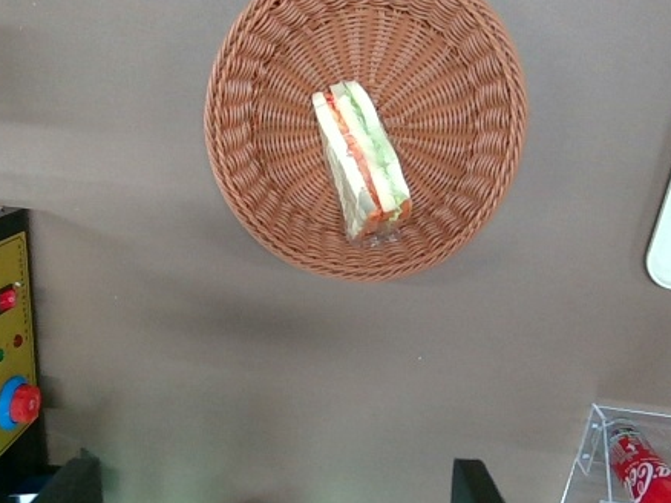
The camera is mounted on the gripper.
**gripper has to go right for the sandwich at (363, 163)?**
Yes.

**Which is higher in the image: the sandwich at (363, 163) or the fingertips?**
The sandwich at (363, 163) is higher in the image.

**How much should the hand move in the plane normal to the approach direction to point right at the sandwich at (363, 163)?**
It's 1.8 in right and 3.6 in up.

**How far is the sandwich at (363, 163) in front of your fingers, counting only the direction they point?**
The sandwich at (363, 163) is 14.0 in ahead.

